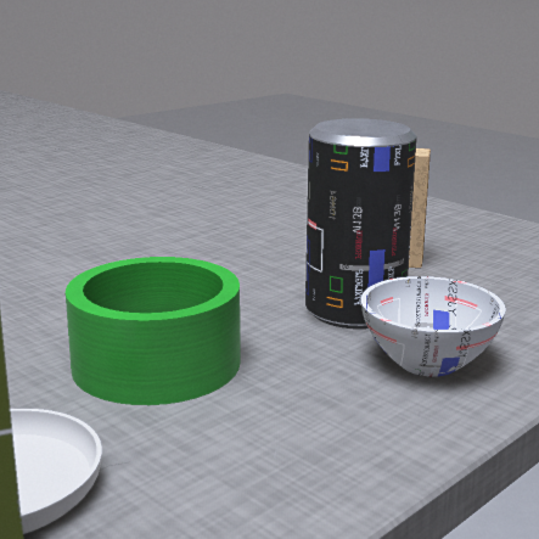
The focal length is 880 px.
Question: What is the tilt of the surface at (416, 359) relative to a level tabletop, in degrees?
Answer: 55

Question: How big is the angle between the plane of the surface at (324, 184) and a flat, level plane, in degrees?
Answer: 90

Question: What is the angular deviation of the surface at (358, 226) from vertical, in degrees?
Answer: 0

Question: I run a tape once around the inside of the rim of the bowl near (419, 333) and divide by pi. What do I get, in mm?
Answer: 75

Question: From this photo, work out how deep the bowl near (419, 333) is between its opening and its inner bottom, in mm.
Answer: 33

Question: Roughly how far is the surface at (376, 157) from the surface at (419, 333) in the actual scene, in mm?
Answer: 112

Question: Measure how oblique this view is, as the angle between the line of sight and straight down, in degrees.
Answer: 69

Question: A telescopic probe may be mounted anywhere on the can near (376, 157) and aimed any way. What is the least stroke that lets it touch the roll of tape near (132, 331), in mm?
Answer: 63

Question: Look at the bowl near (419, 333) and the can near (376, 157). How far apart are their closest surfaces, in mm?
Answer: 11

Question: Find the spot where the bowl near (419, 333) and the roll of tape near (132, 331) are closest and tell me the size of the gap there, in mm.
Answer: 68

